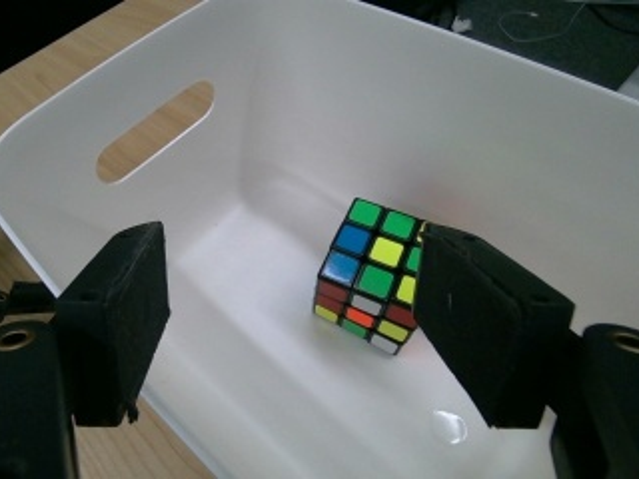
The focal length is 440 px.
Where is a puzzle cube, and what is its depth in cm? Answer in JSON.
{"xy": [364, 292], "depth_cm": 21.7}
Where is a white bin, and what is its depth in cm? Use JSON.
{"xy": [374, 108], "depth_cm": 23.7}
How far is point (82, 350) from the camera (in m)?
0.07
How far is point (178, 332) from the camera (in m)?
0.27
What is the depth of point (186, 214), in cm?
29.1
